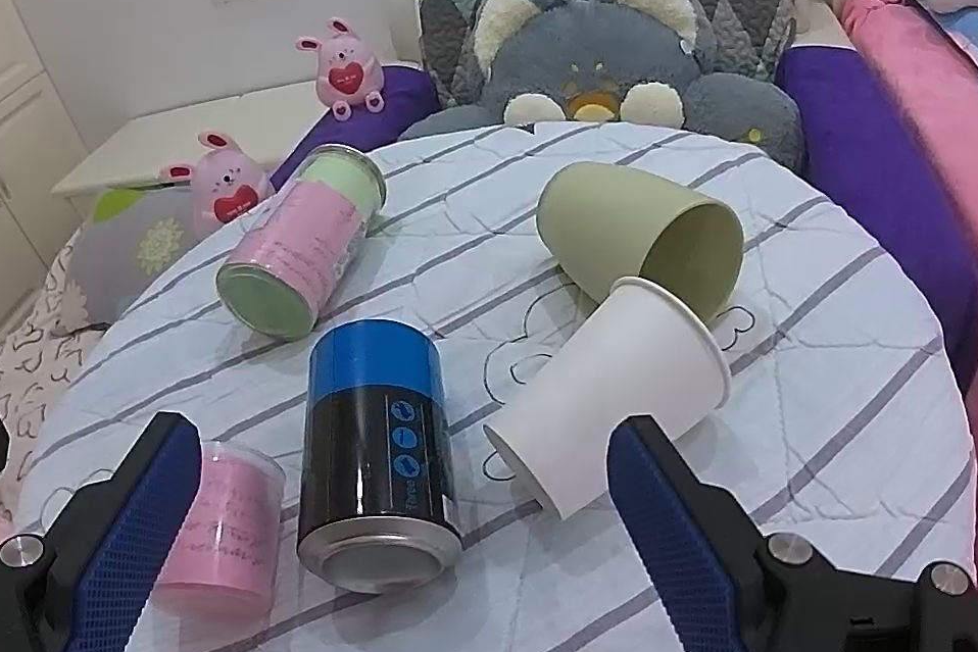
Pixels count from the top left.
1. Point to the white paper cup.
(606, 408)
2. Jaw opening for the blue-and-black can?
around 6.2 centimeters
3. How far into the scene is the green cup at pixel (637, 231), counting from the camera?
around 28.0 centimeters
